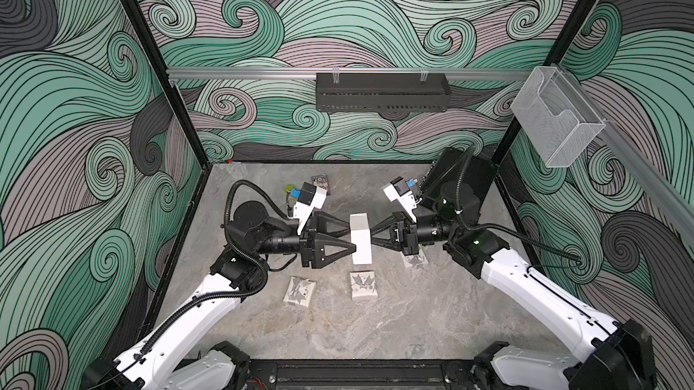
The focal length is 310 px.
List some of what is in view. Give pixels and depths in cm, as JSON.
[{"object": "black base rail", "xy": [279, 379], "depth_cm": 75.9}]
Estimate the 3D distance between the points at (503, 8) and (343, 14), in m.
0.441
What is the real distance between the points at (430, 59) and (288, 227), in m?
0.714
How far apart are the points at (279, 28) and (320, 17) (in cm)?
12.2
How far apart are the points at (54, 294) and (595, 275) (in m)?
1.264
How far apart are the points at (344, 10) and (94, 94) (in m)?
0.659
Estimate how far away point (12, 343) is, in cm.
53.5
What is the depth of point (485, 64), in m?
0.967
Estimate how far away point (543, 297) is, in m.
0.466
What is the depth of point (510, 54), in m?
0.943
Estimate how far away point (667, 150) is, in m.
0.630
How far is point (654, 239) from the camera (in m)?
0.658
